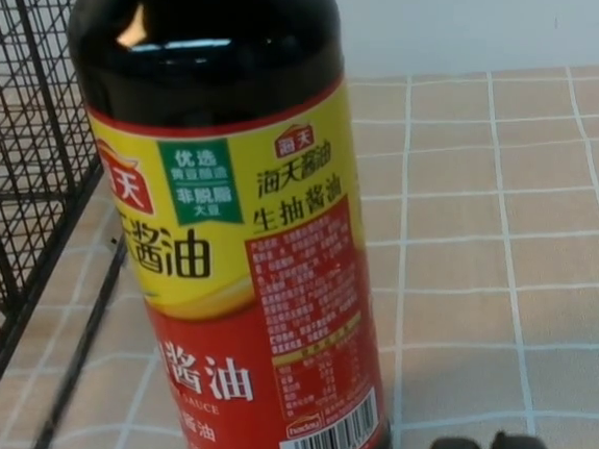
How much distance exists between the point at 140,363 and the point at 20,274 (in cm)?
6.9

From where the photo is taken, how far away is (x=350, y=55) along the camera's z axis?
1.987 ft

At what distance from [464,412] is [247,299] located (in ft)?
0.490

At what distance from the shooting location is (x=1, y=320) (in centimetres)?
41.8

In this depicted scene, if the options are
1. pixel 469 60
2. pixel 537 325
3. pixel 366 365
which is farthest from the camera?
pixel 469 60

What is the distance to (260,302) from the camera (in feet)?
0.764

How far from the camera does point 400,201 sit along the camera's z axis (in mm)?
480

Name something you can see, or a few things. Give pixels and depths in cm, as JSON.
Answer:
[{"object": "red-capped bottle", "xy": [238, 234], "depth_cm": 22.1}]

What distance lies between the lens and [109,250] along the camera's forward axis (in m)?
0.468

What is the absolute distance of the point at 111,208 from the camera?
19.50 inches

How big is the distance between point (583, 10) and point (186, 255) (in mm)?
417

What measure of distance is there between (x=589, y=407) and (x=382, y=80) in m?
0.309

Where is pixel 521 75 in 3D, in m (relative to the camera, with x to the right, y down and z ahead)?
(0.137, -0.094, 0.581)

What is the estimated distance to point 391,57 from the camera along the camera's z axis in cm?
60.3

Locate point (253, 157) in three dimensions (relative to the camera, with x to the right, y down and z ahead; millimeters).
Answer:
(-10, -14, 211)

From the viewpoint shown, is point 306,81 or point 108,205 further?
point 108,205

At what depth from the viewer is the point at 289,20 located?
0.205 metres

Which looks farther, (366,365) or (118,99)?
(366,365)
